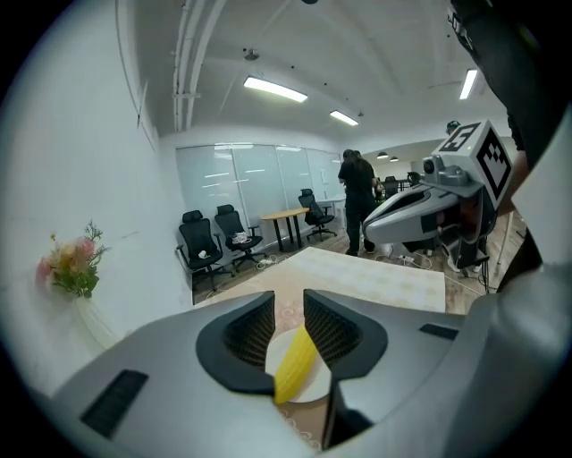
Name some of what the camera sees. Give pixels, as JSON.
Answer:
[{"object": "corn cob", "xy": [297, 368]}]

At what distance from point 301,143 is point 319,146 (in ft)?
2.809

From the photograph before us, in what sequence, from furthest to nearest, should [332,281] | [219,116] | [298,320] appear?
[219,116], [332,281], [298,320]

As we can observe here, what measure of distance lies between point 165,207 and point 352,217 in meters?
2.746

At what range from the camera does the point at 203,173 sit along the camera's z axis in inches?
85.31

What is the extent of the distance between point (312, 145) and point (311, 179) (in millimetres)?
1145

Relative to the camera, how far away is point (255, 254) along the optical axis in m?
2.530

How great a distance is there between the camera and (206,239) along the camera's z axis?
6.817 feet

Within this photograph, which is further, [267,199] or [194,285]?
[267,199]

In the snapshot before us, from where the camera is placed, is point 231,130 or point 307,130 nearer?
point 231,130

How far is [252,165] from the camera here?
9.076 ft

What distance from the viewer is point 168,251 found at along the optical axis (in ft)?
4.001

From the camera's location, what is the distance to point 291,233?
307.5 cm

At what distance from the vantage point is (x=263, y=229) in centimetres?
303.3

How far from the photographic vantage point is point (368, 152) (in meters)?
4.061

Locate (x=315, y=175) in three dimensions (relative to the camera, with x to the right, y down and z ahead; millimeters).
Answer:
(836, -1583, 3941)

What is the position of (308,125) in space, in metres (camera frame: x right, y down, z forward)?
(0.657, -3.182, 3.610)

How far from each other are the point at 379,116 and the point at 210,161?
5.332 meters
